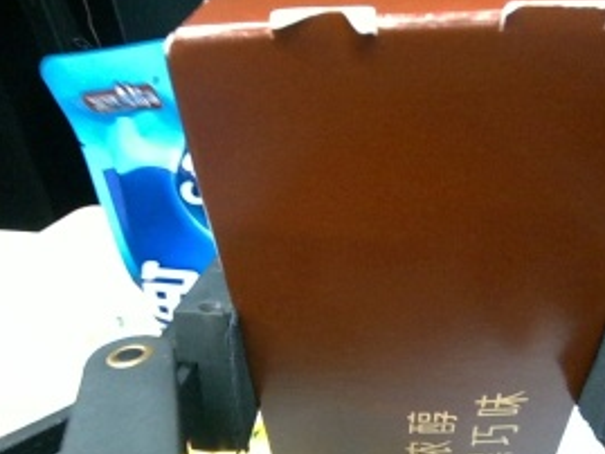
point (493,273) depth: 6.5 cm
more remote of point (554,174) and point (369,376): point (369,376)
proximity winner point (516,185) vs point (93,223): point (516,185)
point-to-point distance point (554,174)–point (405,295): 2.6 cm
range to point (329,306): 7.2 cm
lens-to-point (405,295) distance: 6.9 cm
